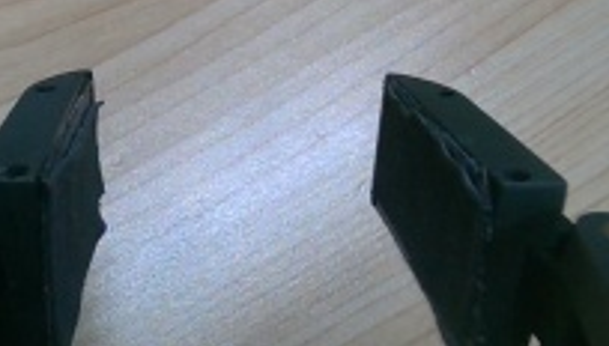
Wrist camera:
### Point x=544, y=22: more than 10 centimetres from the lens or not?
Yes.

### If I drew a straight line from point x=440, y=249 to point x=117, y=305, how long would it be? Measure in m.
0.065 metres.

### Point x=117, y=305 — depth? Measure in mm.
125 millimetres.

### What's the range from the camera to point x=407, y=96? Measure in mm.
103 millimetres.

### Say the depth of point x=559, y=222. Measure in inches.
3.2 inches.

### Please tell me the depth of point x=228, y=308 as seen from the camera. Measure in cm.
13.1 centimetres.

